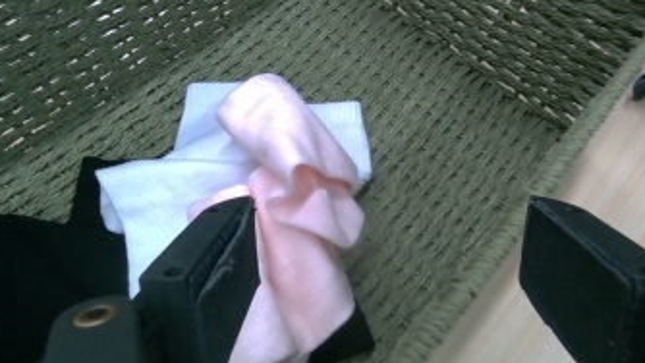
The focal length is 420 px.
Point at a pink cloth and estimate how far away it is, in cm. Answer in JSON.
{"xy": [302, 182], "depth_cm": 18.0}
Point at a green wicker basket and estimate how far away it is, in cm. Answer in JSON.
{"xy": [487, 68], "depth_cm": 31.4}
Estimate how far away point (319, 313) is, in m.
0.189
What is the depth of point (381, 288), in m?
0.242
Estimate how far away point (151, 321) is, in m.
0.067
